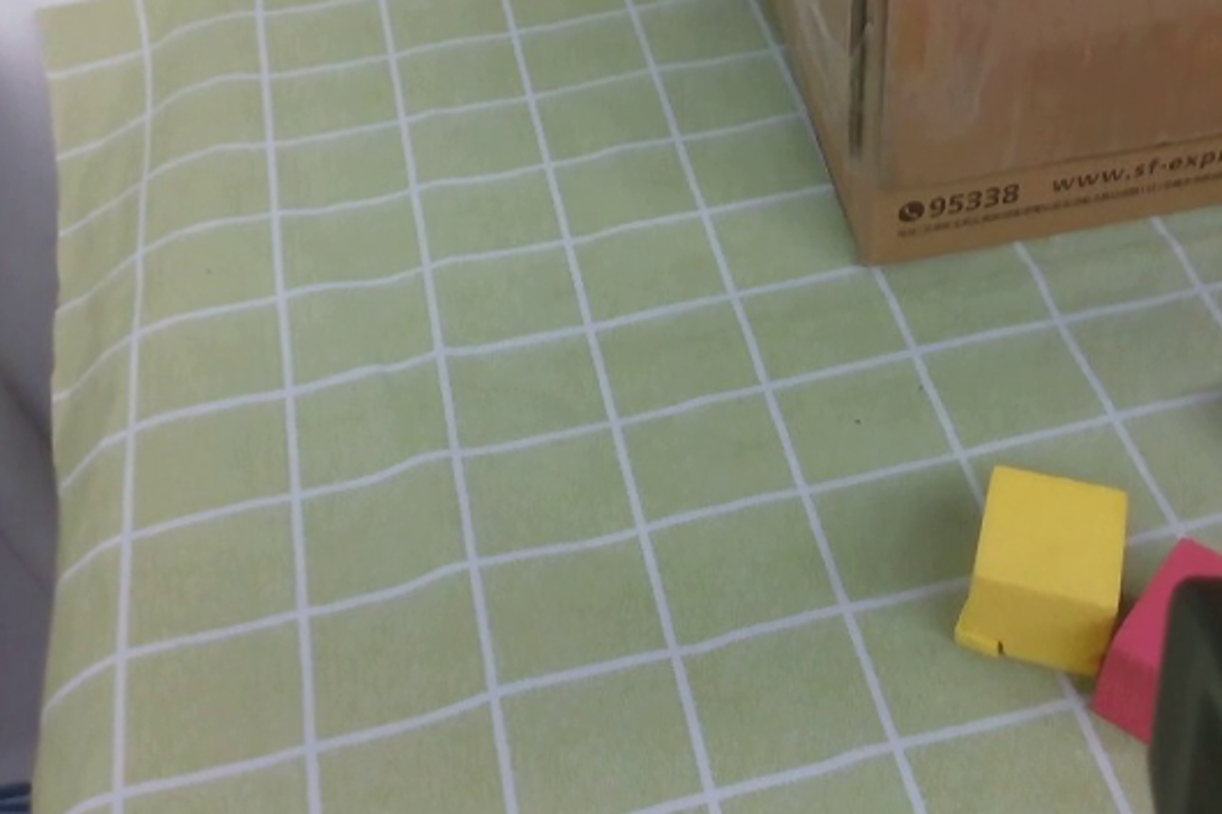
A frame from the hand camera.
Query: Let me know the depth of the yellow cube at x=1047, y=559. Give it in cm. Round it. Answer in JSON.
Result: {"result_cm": 37}
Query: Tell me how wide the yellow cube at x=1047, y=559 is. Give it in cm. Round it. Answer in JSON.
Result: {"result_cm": 4}
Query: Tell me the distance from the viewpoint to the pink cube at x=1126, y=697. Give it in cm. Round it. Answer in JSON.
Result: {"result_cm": 36}
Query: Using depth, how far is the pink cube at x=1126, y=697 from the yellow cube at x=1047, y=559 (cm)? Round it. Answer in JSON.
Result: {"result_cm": 4}
